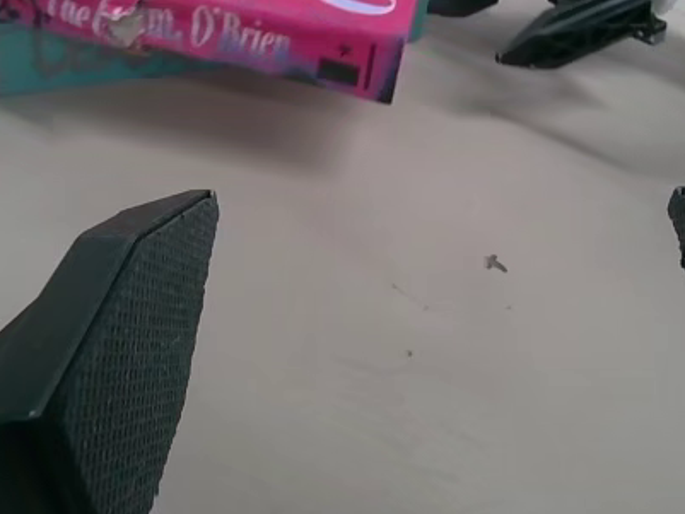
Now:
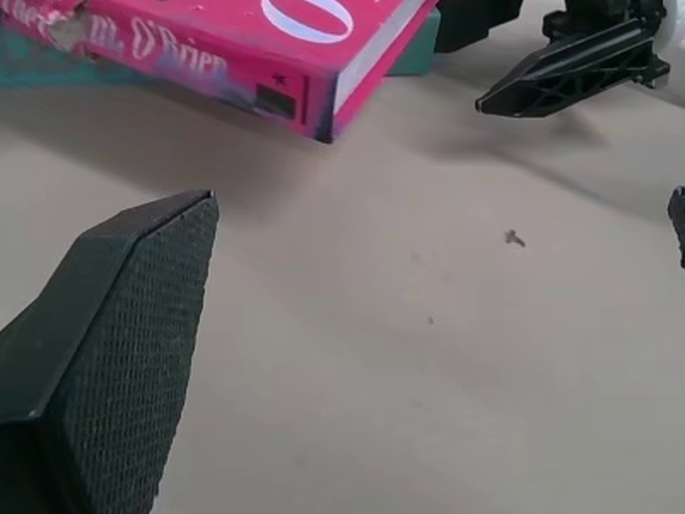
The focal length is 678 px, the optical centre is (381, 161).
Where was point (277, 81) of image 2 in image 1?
moved
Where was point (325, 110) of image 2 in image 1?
moved
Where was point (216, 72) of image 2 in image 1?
moved
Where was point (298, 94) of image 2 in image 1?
moved
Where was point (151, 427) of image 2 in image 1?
on the gripper
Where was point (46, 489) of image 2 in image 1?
on the gripper
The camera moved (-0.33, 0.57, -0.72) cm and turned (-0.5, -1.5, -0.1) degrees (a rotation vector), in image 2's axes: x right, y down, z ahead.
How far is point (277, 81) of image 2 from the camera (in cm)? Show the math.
In image 1: it moved, so can't triangulate
Depth by eye: about 20.4 cm
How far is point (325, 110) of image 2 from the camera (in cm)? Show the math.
In image 1: it moved, so can't triangulate
Depth by eye: about 20.5 cm
